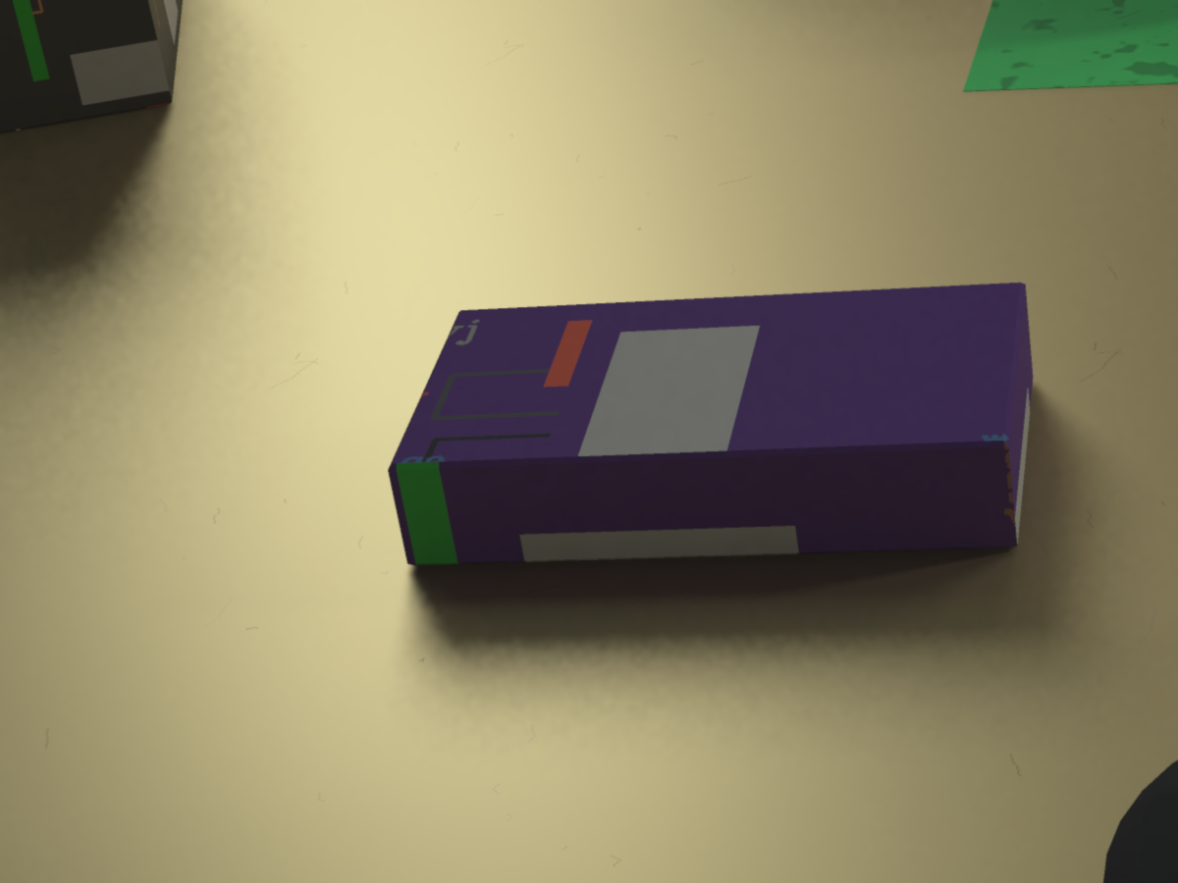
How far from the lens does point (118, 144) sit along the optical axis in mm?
683

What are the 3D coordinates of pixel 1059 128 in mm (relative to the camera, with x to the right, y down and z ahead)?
(99, -66, 614)

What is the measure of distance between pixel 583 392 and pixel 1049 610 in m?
0.09

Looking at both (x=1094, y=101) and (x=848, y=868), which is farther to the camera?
(x=1094, y=101)

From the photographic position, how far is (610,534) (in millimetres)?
488

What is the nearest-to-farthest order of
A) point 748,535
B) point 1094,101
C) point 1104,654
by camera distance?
point 1104,654
point 748,535
point 1094,101

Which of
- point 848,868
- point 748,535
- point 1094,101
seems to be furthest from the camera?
point 1094,101

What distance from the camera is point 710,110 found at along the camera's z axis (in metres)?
0.65

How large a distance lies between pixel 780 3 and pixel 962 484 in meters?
0.26

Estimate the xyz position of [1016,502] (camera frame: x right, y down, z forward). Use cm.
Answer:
(7.0, 1.0, 47.6)

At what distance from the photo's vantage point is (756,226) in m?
0.59

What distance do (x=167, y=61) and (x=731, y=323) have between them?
0.24 metres

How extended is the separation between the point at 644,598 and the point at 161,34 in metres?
0.28

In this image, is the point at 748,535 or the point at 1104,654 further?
the point at 748,535

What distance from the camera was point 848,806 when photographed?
42.3 cm

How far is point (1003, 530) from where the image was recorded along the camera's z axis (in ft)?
1.55

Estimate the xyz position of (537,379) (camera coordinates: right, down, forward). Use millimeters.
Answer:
(-9, -11, 508)

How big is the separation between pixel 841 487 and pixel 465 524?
0.07 m

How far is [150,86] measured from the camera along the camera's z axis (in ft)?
2.29

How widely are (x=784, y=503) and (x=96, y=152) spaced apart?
262 mm

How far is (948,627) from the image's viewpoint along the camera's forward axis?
0.46 metres

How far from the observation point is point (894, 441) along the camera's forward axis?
0.47 meters
